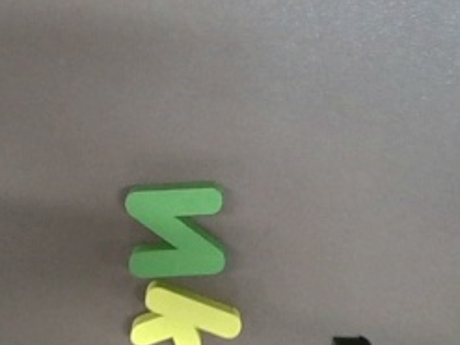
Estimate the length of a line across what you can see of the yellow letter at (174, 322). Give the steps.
Actual size ≈ 3.1 cm
Edges: (144, 314), (226, 338)
Size in pixels = √((226 − 144)² + (338 − 314)²) = 85 px
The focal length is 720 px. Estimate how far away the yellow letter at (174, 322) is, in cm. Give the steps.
Distance from the camera = focal length × actual size / size in pixels = 720 × 3.1 / 85 = 26.3 cm
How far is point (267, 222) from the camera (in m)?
0.246
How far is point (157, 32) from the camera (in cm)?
23.9
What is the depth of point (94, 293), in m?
0.249
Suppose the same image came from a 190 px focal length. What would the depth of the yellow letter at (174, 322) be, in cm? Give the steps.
Distance from the camera = focal length × actual size / size in pixels = 190 × 3.1 / 85 = 6.9 cm
